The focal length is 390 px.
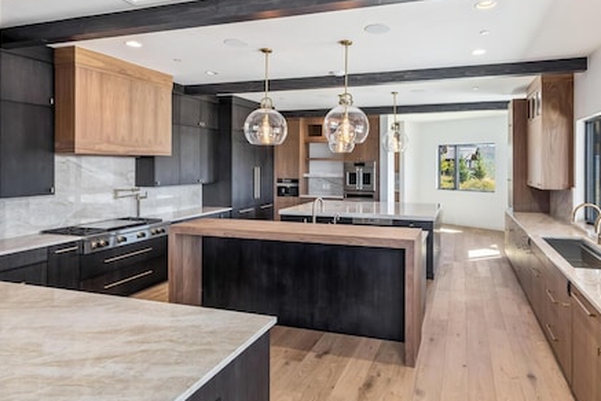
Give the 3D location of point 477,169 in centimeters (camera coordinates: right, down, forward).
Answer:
(427, -74, 900)

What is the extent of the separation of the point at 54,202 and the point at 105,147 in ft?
2.69

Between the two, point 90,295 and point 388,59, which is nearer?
point 90,295

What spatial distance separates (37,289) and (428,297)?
3739mm

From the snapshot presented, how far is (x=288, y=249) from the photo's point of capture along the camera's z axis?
376 cm

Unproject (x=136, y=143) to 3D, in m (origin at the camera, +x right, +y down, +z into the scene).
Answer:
(-1.92, -0.70, 4.93)

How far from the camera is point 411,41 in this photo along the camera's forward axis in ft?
11.4

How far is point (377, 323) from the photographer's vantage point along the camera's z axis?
349 cm

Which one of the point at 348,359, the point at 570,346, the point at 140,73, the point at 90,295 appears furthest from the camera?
the point at 140,73

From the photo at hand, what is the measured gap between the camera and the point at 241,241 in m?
3.93

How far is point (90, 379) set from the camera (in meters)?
1.30

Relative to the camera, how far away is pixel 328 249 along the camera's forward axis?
360 cm

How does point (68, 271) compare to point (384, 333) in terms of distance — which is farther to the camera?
point (68, 271)

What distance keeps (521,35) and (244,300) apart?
11.6 ft

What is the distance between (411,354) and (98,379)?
2.36m

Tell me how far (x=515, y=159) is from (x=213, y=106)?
16.1ft

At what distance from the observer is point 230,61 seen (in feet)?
14.7

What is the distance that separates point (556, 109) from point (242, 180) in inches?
194

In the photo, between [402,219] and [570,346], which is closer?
[570,346]

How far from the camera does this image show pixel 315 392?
2.81 metres

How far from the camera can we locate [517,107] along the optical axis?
5.67 metres

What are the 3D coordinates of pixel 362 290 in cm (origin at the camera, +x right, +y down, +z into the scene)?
(56, 78, 350)

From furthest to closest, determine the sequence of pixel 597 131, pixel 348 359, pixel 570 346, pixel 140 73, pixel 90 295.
pixel 140 73 → pixel 597 131 → pixel 348 359 → pixel 570 346 → pixel 90 295
